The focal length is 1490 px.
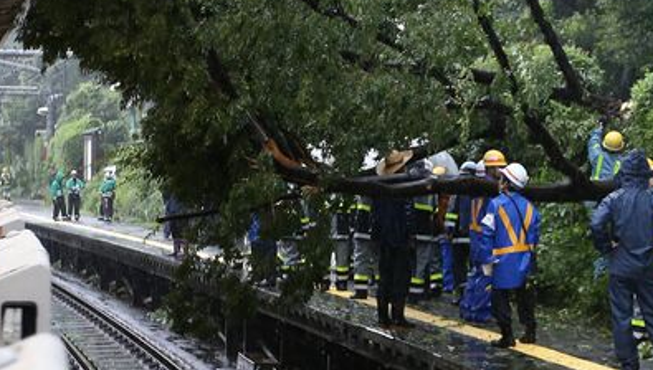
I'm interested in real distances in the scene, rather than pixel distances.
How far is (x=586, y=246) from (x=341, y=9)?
4.38 metres

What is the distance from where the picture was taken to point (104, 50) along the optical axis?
12758mm

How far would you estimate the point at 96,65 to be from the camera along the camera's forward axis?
13499 millimetres

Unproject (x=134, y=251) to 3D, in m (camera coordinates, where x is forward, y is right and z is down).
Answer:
(24.65, -3.15, 1.10)

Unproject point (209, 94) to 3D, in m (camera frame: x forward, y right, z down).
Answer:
(12.49, -0.98, -0.75)

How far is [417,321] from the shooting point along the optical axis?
1368 centimetres

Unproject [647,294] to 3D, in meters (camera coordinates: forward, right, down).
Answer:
(10.37, 2.23, 0.77)

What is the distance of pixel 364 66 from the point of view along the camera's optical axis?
11.9 meters

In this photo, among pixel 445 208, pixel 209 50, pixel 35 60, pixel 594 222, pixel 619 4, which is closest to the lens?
pixel 594 222

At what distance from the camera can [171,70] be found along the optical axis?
12498mm

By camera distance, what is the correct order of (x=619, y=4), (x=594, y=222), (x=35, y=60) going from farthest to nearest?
(x=35, y=60) > (x=619, y=4) > (x=594, y=222)

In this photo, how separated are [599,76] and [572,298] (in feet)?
12.0

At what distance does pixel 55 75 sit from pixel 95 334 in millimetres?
46808

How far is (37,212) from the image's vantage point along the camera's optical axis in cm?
4878

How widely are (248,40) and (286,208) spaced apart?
1.79 metres

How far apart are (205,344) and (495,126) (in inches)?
394

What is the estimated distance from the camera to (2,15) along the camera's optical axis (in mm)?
19697

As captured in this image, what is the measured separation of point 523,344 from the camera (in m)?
12.1

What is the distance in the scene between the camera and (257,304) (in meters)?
15.3

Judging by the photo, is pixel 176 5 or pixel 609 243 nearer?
pixel 609 243

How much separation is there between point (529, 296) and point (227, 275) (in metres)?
3.27

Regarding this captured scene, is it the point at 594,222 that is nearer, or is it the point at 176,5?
the point at 594,222

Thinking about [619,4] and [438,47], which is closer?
[438,47]
